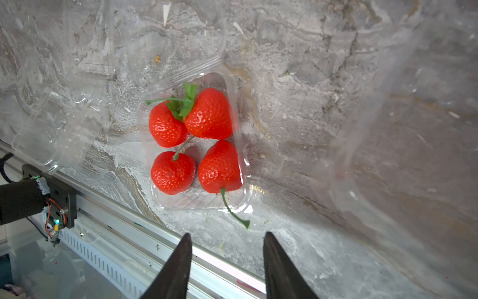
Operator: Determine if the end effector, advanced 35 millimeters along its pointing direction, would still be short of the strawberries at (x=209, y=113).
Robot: yes
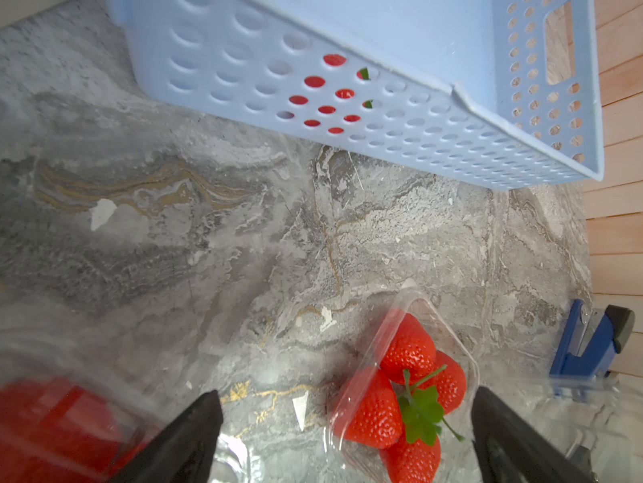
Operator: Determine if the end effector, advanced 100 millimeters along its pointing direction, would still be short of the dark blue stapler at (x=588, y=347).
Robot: yes
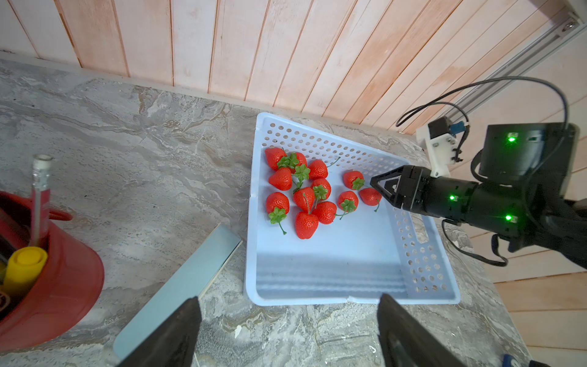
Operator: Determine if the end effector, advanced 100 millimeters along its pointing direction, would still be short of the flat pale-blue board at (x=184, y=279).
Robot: no
